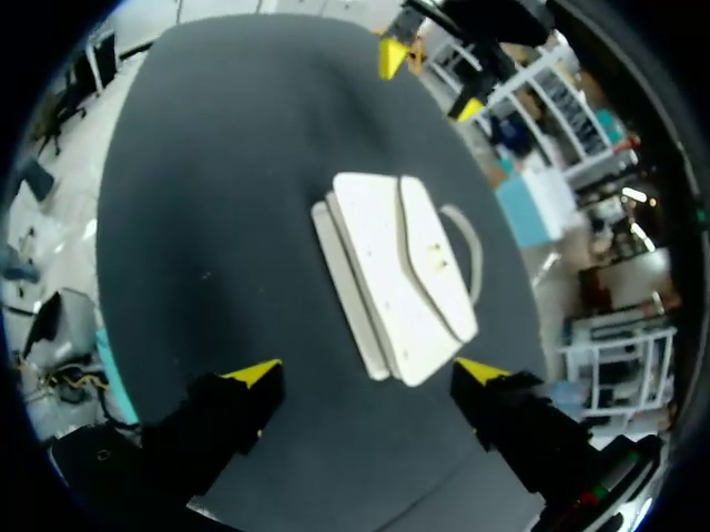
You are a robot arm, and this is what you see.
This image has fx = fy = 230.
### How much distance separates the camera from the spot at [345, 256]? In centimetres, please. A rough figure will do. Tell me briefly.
It's 22 centimeters away.

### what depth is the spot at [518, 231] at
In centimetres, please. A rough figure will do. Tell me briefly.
147 centimeters from the camera.

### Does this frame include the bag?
Yes

